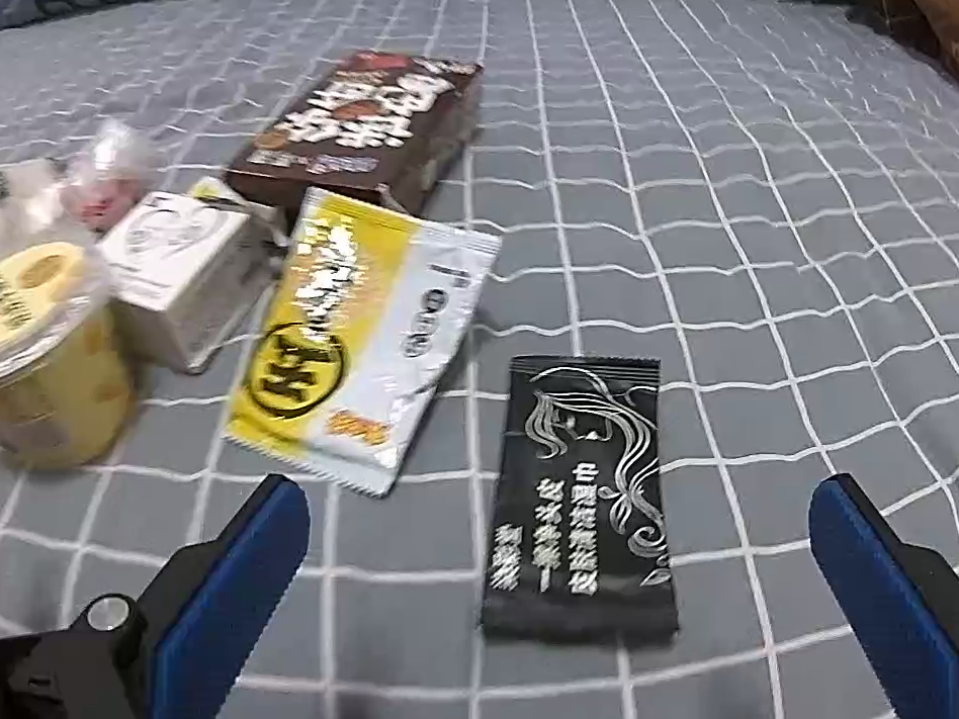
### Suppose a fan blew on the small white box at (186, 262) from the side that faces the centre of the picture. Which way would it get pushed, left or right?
left

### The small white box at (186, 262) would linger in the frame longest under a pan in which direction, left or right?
left

